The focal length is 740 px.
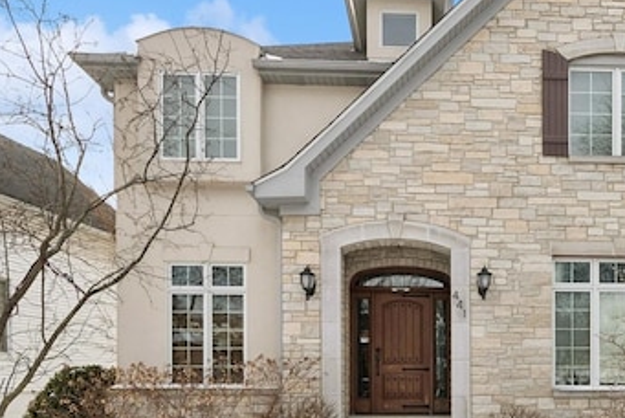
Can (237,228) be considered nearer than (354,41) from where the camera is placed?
Yes

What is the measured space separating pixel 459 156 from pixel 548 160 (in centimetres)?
132

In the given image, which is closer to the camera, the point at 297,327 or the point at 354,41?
the point at 297,327

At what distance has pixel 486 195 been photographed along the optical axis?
10.8m

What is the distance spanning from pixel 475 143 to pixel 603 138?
1.94 meters

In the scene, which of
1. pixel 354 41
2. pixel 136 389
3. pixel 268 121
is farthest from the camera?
pixel 354 41

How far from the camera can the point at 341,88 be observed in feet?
41.1

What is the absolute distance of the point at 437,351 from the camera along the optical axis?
12.3 metres

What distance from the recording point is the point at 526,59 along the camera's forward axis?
10.8 m

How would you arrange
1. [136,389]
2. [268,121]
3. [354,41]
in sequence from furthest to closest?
[354,41], [268,121], [136,389]

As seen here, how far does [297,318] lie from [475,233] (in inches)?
112

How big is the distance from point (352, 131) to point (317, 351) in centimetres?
323

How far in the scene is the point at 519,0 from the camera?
10.9 m

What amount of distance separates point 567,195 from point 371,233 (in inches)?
115

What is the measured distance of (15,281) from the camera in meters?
18.1

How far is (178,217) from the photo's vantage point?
11973 millimetres

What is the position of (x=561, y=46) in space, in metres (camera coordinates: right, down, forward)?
(3.68, -2.39, 10.78)

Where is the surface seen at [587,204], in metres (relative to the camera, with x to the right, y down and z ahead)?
(4.01, -0.07, 10.68)

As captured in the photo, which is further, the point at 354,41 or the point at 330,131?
the point at 354,41

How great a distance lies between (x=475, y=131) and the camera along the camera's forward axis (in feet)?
35.5

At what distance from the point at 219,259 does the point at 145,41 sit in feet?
12.0

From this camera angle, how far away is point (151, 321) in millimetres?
11930

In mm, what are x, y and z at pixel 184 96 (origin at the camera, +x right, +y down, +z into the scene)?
(-2027, -1790, 11894)
